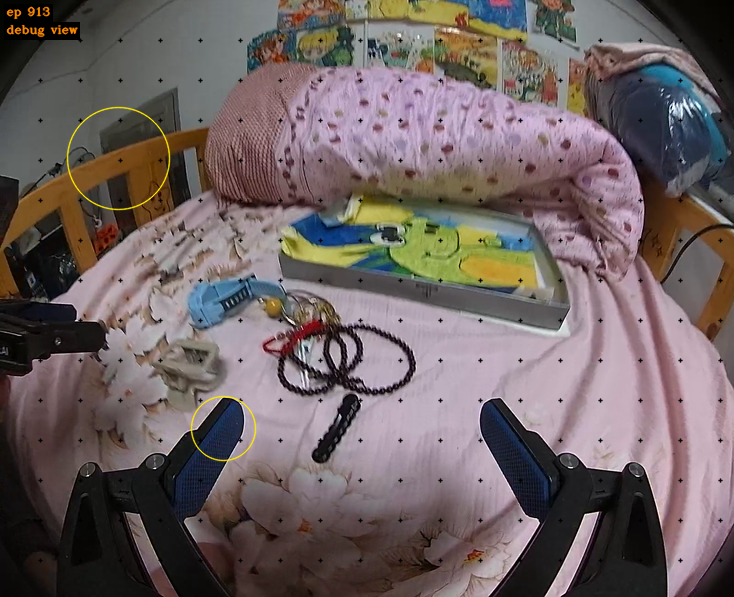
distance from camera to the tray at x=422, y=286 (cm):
28.5
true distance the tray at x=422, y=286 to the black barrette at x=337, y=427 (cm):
16.6
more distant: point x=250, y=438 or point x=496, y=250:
point x=496, y=250
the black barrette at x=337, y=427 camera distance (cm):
19.2
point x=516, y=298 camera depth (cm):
25.4
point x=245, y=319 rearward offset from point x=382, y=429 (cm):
9.0
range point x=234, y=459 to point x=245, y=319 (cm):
15.5
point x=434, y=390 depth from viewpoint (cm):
21.5
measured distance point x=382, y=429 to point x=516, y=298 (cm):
18.4
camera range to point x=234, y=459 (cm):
16.5
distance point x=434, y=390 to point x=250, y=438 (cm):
14.5
